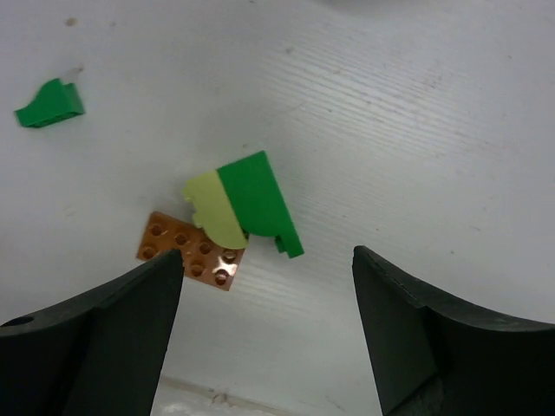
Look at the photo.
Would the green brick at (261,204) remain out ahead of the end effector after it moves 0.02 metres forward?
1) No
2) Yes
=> 2
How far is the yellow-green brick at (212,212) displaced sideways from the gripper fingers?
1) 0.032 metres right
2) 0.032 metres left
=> 2
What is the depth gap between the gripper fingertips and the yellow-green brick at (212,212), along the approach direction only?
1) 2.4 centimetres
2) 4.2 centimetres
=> 2
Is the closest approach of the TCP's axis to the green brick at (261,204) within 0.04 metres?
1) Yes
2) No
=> 1
